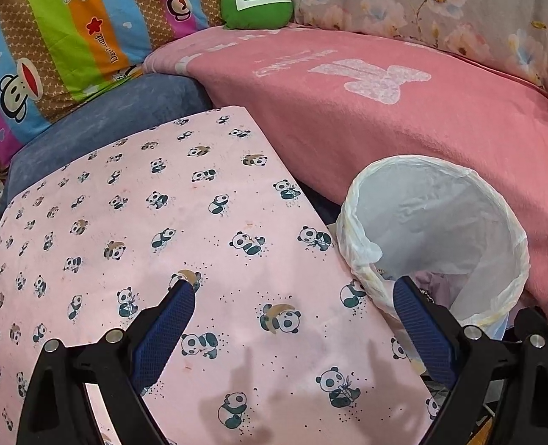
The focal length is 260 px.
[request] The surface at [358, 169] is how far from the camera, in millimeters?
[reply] The estimated depth of the surface at [358, 169] from the camera is 443 millimeters.
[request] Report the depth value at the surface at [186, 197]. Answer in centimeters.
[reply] The distance between the lens and the surface at [186, 197] is 32.5 centimeters.
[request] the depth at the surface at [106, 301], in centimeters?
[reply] In this image, the depth of the surface at [106, 301] is roughly 23.4 centimeters.
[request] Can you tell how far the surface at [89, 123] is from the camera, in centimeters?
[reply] Relative to the camera, the surface at [89, 123] sits at a depth of 60.2 centimeters.
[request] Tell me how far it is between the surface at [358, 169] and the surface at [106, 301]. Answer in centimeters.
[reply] As the crow flies, the surface at [358, 169] to the surface at [106, 301] is 43.5 centimeters.
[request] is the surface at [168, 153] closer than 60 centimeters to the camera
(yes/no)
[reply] yes
